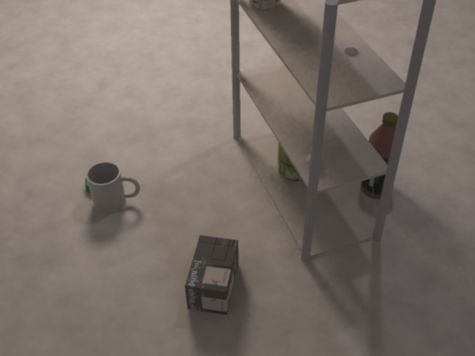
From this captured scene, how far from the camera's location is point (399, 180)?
136.1 cm

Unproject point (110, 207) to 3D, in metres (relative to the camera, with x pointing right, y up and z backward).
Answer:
(-0.267, -0.061, -1.290)

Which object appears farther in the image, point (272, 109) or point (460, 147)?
point (460, 147)

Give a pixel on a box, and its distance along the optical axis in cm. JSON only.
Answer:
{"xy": [212, 275], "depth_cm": 109.2}

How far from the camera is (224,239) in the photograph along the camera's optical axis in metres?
1.152

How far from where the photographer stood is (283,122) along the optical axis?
121.4 cm

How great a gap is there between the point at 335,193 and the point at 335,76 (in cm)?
37.6

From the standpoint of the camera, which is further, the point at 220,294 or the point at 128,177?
the point at 128,177

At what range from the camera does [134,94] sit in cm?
160.2

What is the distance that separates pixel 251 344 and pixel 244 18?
1.115m

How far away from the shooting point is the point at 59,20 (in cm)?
187.8

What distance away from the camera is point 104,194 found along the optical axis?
49.68 inches

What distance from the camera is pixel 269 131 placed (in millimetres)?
1477

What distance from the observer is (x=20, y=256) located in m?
1.220

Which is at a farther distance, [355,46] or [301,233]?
[301,233]

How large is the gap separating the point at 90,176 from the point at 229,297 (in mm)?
400

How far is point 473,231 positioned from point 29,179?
960mm

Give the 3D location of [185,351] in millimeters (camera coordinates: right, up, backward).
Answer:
(-91, -301, -1065)
